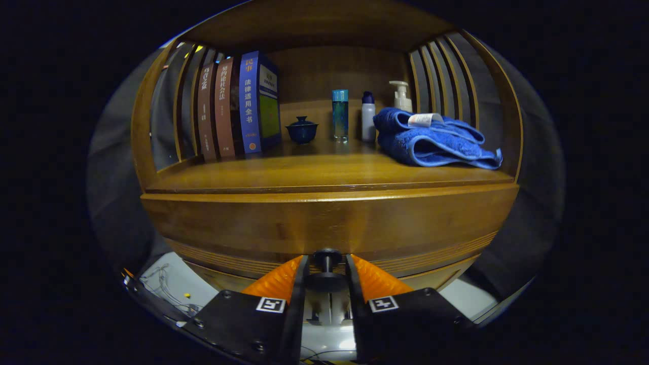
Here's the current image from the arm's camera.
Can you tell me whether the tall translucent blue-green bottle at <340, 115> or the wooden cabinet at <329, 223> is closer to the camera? The wooden cabinet
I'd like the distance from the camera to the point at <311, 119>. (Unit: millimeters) About 420 millimeters
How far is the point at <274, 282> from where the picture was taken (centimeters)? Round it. About 9 centimeters
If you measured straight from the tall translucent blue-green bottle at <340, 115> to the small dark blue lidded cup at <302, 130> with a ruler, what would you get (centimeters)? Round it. About 9 centimeters
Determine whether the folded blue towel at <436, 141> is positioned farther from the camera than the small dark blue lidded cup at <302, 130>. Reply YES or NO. NO
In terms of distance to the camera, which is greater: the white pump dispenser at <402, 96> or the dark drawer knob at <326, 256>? The white pump dispenser
